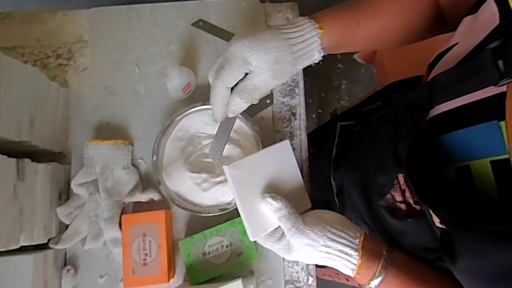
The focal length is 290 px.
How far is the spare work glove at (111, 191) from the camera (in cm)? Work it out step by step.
Edges: (131, 144), (85, 248)
Physical size ≈ 15.8 cm
Size in pixels = sqrt((131 - 85)^2 + (248 - 144)^2) = 114 px
Depth = focal length * physical size / size in pixels = 290 * 15.8 / 114 = 40.2 cm
